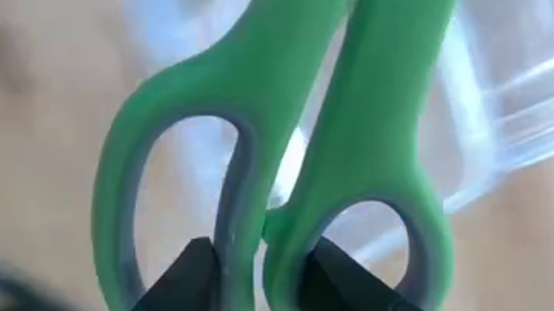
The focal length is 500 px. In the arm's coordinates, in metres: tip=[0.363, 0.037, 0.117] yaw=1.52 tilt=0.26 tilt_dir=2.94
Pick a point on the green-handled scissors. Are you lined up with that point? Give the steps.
Green-handled scissors: at (243, 83)
Spot straight below the gripper: (255, 257)
Error right in the image ~ -0.005 m
Error up in the image ~ 0.036 m
Image right, in the arm's axes = (cos(yaw), sin(yaw)) = (cos(1.52), sin(1.52)) = (0.051, 0.999)
Image up, in the arm's axes = (-sin(yaw), cos(yaw)) = (-0.999, 0.051)
Move = error right * image right + error up * image up = -0.005 * (0.051, 0.999) + 0.036 * (-0.999, 0.051) = (-0.036, -0.003) m
New position = tip + move = (0.363, 0.037) + (-0.036, -0.003) = (0.327, 0.034) m
Distance to move = sqrt((-0.036)**2 + (-0.003)**2) = 0.036 m
Lined up (within 0.02 m)? 0.036 >= 0.02, so no
